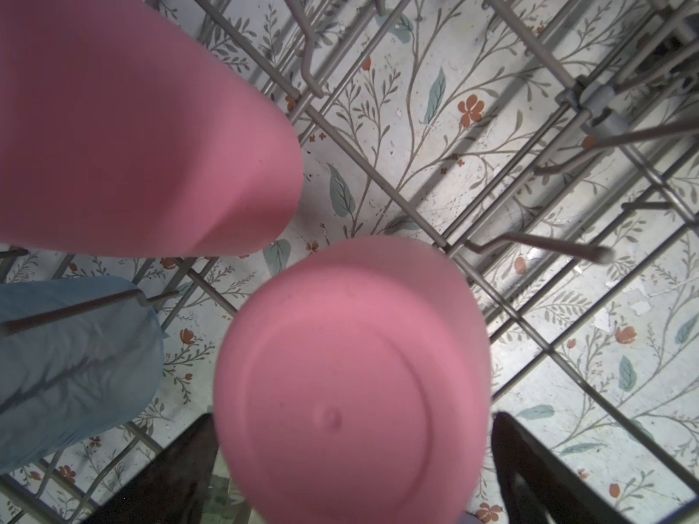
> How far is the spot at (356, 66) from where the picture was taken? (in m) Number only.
0.175
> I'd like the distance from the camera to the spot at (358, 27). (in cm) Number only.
17.0
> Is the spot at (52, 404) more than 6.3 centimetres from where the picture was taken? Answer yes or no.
Yes.
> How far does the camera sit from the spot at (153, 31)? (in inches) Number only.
2.9
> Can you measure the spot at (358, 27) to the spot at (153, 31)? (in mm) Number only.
132
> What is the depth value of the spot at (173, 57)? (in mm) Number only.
78
